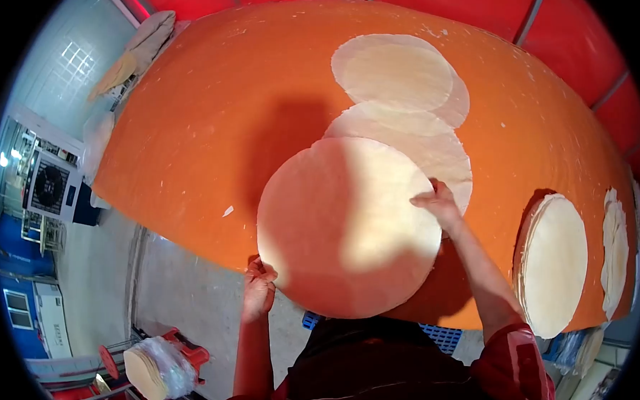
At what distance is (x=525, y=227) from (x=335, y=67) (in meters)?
0.688

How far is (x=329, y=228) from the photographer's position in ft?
1.438

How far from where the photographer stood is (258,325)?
327 mm

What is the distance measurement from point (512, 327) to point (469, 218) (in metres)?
0.295

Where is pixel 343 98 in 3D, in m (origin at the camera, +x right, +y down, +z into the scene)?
(0.060, -0.268, 0.534)

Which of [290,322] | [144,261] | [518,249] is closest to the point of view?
[518,249]

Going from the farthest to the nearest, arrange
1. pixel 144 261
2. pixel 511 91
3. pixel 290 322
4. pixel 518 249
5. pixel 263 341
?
1. pixel 144 261
2. pixel 290 322
3. pixel 511 91
4. pixel 518 249
5. pixel 263 341

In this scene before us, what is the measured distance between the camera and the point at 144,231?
1656mm

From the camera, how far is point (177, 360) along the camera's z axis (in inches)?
40.57

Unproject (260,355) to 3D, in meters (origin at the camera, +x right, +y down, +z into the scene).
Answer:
(-0.106, 0.269, 0.303)

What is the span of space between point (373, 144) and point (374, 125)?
70 mm

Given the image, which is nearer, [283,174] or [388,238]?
[388,238]

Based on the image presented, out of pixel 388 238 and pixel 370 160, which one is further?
pixel 370 160

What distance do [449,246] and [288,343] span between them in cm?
128.2

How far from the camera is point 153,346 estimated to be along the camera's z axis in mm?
990

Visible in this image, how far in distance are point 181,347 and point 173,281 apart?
578 mm

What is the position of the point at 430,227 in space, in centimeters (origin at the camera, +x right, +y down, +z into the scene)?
(22.7, 5.4, 40.9)

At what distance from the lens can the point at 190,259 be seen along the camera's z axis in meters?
1.455

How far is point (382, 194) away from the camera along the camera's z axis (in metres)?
0.440

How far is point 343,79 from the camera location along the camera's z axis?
0.551 metres

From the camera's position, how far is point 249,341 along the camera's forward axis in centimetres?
30.6

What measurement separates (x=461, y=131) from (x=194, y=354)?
2119 mm

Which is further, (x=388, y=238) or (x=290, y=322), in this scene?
(x=290, y=322)
